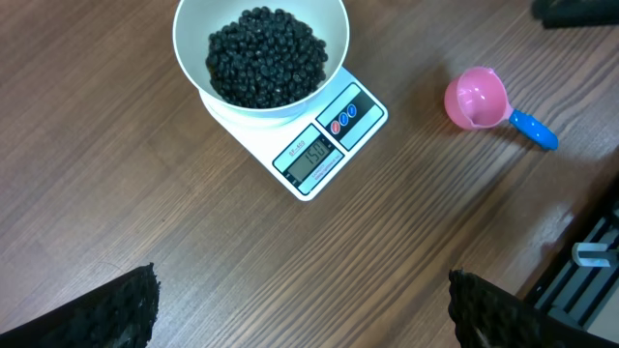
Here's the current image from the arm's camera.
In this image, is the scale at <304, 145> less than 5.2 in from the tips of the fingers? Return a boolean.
false
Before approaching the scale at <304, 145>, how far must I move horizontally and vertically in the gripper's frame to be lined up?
left: 0.3 in, then down: 2.2 in
